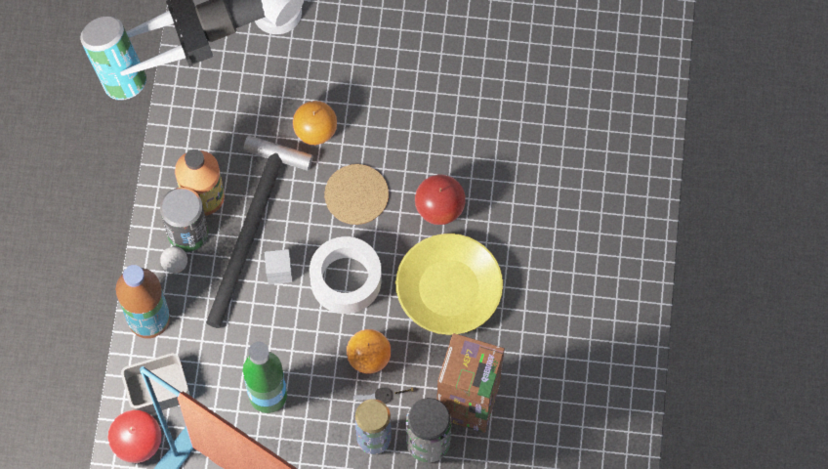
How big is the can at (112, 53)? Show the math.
Actual size ≈ 13.2 cm
Edge pixels: (95, 19), (133, 96)
Size in the image = √((133 - 95)² + (96 - 19)²) = 86 px
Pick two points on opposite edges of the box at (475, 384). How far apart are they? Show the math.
Actual size ≈ 8.8 cm
Edge pixels: (440, 374), (497, 391)
Size in the image = √((497 - 440)² + (391 - 374)²) = 59 px
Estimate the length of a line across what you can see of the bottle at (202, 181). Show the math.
Actual size ≈ 6.4 cm
Edge pixels: (180, 187), (219, 177)
Size in the image = √((219 - 180)² + (187 - 177)²) = 40 px
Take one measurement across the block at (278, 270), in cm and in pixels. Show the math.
Actual size ≈ 5.2 cm
Edge pixels: (276, 251), (280, 282)
Size in the image = √((280 - 276)² + (282 - 251)²) = 31 px
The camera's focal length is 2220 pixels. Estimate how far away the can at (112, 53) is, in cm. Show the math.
Distance from the camera = focal length × actual size / size in the image = 2220 × 13.2 / 86 = 340.7 cm
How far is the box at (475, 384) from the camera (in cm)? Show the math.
Distance from the camera = focal length × actual size / size in the image = 2220 × 8.8 / 59 = 331.1 cm
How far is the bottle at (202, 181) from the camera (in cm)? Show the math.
Distance from the camera = focal length × actual size / size in the image = 2220 × 6.4 / 40 = 355.2 cm
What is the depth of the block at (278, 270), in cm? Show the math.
Distance from the camera = focal length × actual size / size in the image = 2220 × 5.2 / 31 = 372.4 cm
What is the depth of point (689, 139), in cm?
444.0
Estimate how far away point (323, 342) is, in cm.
350.5
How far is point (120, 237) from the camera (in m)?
4.364
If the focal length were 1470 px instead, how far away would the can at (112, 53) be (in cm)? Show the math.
Distance from the camera = focal length × actual size / size in the image = 1470 × 13.2 / 86 = 225.6 cm
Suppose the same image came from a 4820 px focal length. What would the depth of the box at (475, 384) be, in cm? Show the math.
Distance from the camera = focal length × actual size / size in the image = 4820 × 8.8 / 59 = 718.9 cm
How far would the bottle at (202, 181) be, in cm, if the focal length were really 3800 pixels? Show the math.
Distance from the camera = focal length × actual size / size in the image = 3800 × 6.4 / 40 = 608.0 cm
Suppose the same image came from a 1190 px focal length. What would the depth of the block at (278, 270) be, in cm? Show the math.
Distance from the camera = focal length × actual size / size in the image = 1190 × 5.2 / 31 = 199.6 cm
